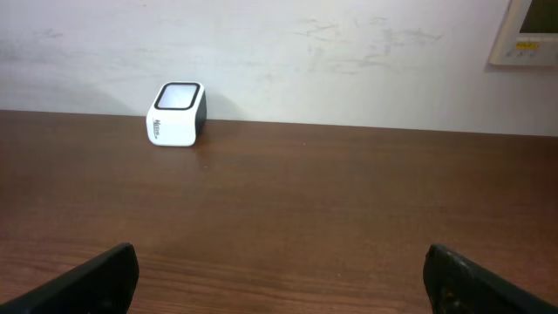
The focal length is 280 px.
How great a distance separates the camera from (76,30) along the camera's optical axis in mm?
583

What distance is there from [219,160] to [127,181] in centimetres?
14.5

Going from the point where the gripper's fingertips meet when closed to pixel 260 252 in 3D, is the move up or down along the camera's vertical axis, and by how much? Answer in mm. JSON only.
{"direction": "down", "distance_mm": 73}

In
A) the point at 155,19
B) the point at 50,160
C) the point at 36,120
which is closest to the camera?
the point at 50,160

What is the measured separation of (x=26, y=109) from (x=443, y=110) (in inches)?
38.04

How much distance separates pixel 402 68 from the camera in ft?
1.809

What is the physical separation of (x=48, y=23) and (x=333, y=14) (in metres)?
0.583

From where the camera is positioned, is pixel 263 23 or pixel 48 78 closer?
pixel 263 23

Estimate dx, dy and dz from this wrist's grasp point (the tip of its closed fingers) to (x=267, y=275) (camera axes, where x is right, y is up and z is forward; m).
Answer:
(-0.009, -0.087, 0.194)

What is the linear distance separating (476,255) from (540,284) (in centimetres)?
5.5

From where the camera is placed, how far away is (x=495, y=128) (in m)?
0.589

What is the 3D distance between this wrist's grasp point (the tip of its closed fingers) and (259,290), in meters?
0.204

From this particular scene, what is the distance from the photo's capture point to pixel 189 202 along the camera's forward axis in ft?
1.274

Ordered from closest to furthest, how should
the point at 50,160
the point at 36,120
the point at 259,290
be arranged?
the point at 259,290
the point at 50,160
the point at 36,120

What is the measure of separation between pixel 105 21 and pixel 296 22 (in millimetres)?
387

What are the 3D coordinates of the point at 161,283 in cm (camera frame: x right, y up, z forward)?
(-11.4, -12.6, 27.9)

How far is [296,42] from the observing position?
55.1 cm

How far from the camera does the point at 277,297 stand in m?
0.268

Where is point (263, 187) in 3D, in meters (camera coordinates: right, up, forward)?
(-0.019, -0.046, 0.423)

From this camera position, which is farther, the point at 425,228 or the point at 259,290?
the point at 425,228

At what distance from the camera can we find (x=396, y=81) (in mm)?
565

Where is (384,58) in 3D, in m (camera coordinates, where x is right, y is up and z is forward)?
(0.210, 0.188, 0.546)

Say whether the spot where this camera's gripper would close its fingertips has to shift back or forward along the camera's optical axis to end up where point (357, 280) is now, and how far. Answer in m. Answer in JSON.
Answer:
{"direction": "forward", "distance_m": 0.190}

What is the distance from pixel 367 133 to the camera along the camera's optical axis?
1.949ft

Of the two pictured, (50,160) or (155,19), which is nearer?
(50,160)

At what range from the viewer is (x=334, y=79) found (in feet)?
1.895

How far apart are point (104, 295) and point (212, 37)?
0.564m
